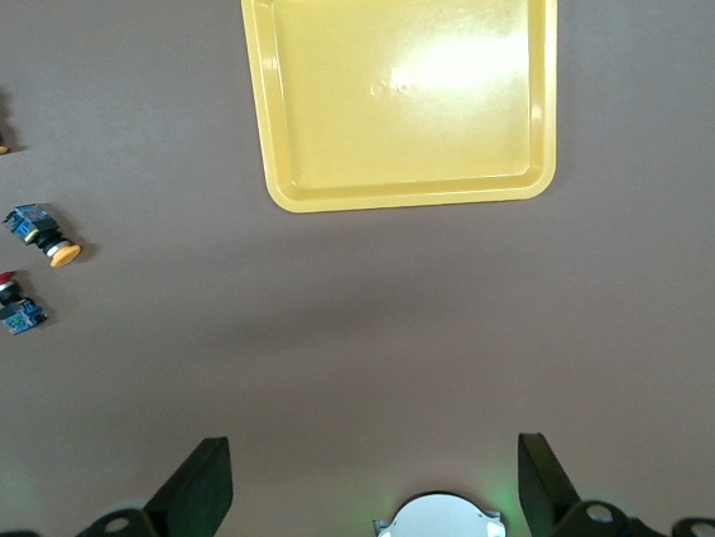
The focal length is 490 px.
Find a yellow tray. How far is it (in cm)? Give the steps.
Location: (406, 73)
Edges: (253, 86), (555, 86)
Span in pixels = 555 - 253 = 302 px
Actual span: about 33.0 cm
Depth = focal length * actual span / span in pixels = 490 * 33.0 / 302 = 53.5 cm
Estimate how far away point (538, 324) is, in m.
0.622
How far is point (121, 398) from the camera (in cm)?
69.1
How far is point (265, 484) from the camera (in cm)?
71.6
